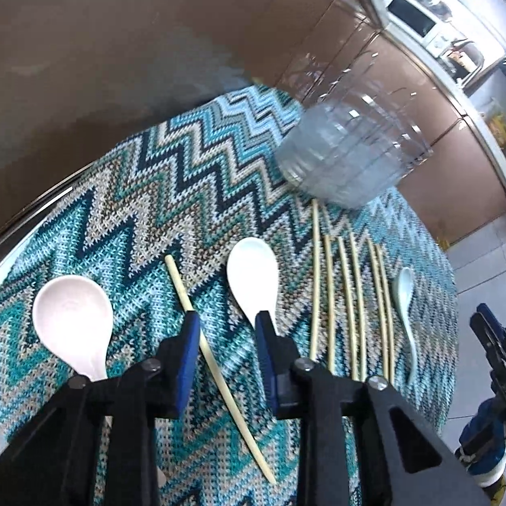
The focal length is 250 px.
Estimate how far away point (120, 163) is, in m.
0.184
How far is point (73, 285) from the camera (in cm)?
12.2
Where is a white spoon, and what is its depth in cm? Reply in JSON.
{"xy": [252, 267], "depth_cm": 18.7}
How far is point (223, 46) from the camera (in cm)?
21.2
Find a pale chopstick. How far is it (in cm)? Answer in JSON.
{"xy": [234, 411], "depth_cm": 14.5}
